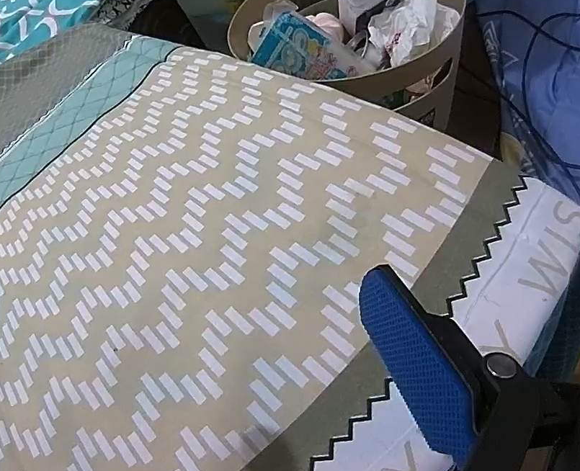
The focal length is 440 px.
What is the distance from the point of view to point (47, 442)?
0.178m

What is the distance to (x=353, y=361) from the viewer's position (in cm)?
17.3

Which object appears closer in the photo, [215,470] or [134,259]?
[215,470]

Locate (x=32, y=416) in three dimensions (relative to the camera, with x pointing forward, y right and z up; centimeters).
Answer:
(18.8, -12.2, -10.0)

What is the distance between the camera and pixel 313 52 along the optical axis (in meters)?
0.325

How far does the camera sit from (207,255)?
0.728 feet

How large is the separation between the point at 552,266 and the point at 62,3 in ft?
2.319

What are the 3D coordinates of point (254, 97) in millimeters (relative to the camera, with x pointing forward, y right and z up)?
(274, -21, 88)

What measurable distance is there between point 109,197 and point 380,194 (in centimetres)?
16.9

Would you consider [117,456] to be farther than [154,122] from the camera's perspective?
No

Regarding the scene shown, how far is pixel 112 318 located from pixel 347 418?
12.8cm

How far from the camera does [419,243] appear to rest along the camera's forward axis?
192mm

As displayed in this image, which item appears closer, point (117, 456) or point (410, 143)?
point (117, 456)

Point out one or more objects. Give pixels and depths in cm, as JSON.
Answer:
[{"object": "beige round trash bin", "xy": [429, 79], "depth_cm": 31.7}, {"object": "blue-green packet", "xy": [304, 44], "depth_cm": 32.4}]

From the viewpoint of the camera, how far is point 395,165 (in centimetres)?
21.5

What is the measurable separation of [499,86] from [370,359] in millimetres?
463

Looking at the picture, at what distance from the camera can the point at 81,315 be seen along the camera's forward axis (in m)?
0.220

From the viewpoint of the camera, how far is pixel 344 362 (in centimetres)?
17.4
